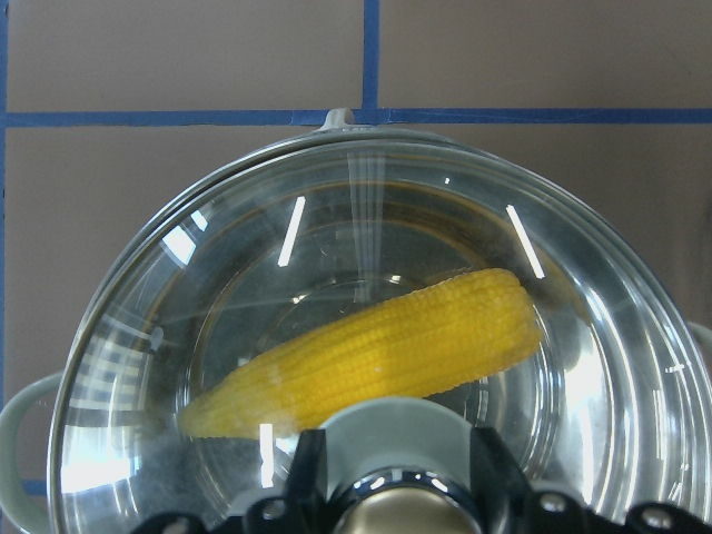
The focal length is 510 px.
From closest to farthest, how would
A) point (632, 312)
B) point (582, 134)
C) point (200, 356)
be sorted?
point (632, 312), point (200, 356), point (582, 134)

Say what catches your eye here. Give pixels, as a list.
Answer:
- lid (278, 221)

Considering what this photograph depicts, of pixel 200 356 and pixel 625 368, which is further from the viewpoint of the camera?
pixel 200 356

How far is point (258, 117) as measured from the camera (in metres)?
0.33

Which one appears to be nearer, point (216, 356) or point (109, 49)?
point (216, 356)

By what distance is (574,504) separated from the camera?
109 mm

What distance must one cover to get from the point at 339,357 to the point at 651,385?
13.1 centimetres

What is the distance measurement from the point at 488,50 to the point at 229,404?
0.27 meters

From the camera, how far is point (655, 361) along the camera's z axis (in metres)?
0.20

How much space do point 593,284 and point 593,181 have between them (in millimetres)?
145

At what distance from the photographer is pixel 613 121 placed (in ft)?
1.08

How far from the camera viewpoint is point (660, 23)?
1.088 feet

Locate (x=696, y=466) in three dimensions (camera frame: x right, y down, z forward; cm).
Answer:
(12.6, 7.7, 19.3)

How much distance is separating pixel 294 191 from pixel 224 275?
0.162 ft

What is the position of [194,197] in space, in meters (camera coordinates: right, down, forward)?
(-0.064, -0.025, 0.195)

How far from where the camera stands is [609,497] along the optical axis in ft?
0.71

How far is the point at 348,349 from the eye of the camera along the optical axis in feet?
0.79

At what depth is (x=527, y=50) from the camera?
0.33 meters
